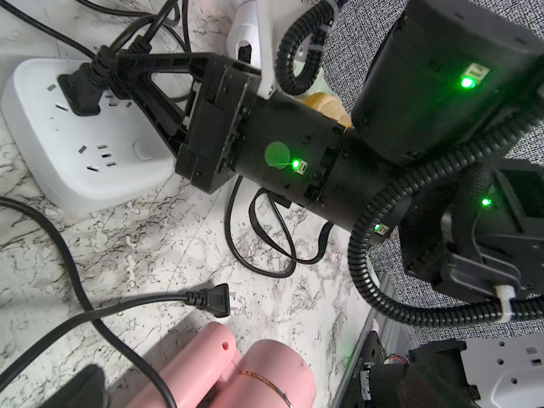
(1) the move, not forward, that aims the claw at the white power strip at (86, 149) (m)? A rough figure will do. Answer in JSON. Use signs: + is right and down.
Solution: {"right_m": -0.11, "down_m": -0.03}
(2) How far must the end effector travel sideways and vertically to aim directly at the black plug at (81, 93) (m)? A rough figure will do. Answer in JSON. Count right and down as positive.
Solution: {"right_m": -0.11, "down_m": -0.06}
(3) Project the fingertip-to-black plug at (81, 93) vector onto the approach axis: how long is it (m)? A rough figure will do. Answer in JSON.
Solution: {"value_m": 0.15}
